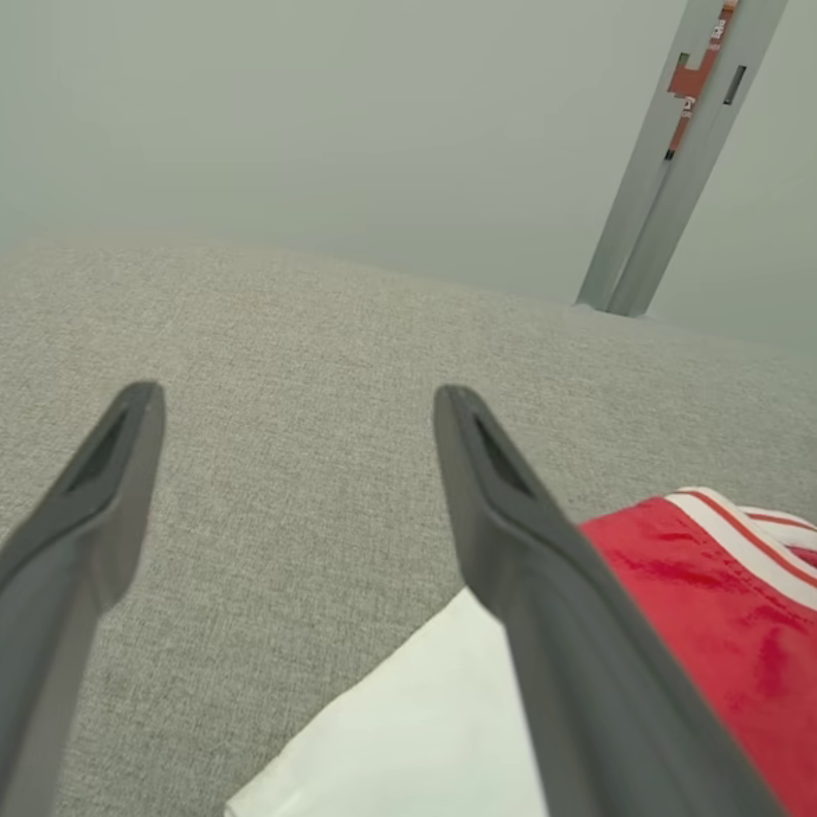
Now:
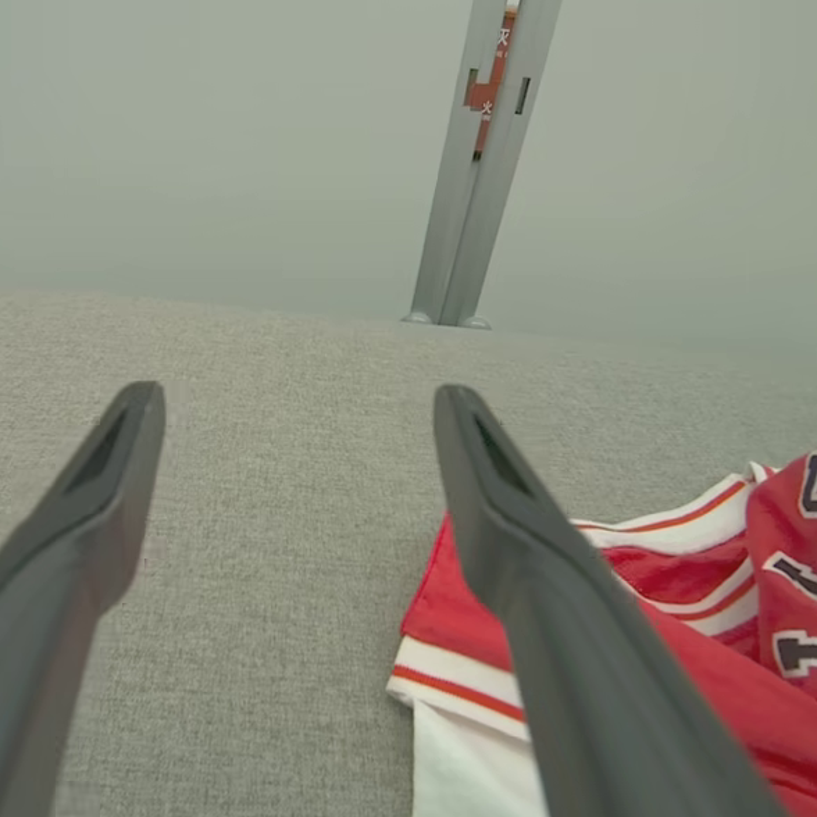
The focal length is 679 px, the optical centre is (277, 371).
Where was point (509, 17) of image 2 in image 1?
[727, 9]
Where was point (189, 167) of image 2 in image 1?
[369, 135]
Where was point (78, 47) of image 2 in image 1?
[278, 10]
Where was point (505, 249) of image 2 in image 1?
[688, 247]
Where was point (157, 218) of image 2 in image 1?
[330, 184]
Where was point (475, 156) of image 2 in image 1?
[672, 147]
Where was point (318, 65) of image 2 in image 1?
[517, 41]
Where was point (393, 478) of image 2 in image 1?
[597, 456]
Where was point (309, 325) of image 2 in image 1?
[498, 300]
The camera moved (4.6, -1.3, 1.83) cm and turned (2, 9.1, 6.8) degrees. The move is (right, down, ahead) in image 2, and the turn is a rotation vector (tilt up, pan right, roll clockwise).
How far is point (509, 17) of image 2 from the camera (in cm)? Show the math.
Match in image 1: (727, 9)
Lens distortion: too large to triangulate
Estimated depth ≈ 63.2 cm
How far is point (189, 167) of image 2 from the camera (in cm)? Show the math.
Match in image 1: (369, 135)
Lens distortion: small
With the camera's turn undone = (369, 135) rotated by (-2, -9.1, -6.8) degrees = (234, 160)
Shift in x = 234 - 189 = 45 px
Pixels from centre = 234 - 277 = -43 px
Depth = (focal length · move right - pixels from centre · move ahead) / shift = (679 · 4.6 - (-43) · 1.83) / 45 = (3123.4 - (-78.69)) / 45 = 3202.09 / 45 = 71.2 cm
